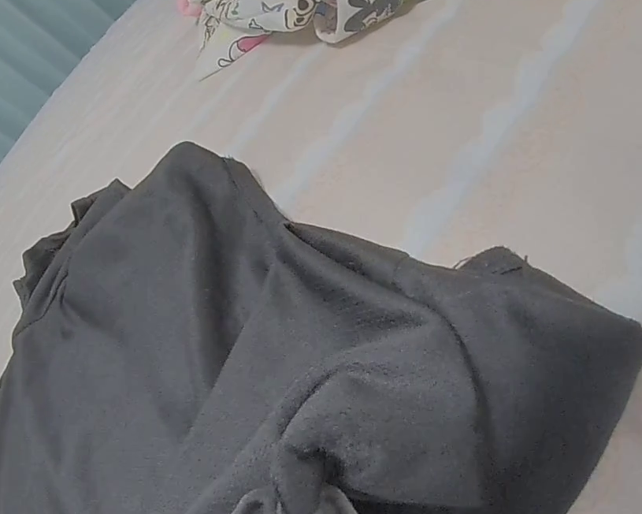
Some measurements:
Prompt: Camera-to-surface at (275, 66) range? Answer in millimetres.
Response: 293 millimeters.

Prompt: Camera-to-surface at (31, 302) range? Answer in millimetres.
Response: 271 millimeters.

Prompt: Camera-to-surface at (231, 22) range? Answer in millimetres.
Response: 309 millimeters.

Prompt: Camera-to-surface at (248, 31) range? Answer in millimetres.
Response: 316 millimeters.

